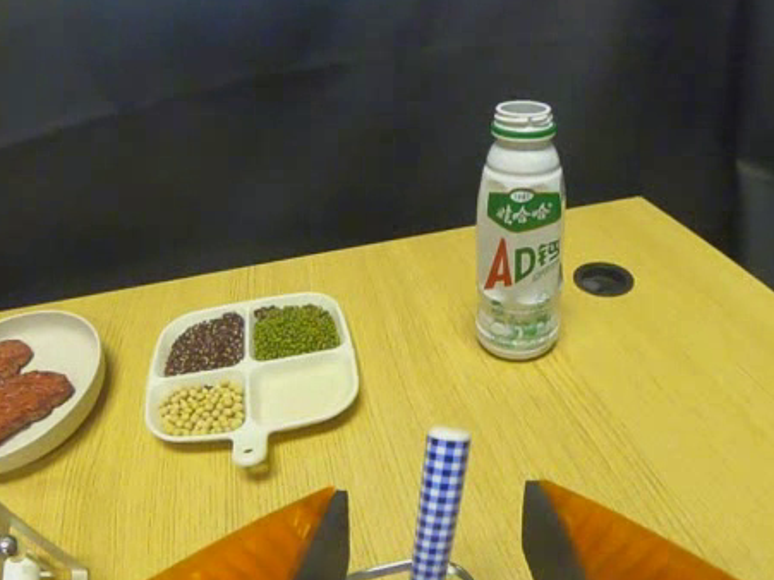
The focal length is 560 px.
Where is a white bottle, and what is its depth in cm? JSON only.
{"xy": [522, 235], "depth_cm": 32.0}
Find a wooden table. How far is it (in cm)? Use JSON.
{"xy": [749, 443], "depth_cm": 28.4}
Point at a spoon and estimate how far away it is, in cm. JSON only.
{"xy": [431, 553], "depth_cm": 13.0}
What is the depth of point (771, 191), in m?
0.67
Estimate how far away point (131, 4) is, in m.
0.45
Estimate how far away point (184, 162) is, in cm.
54.9
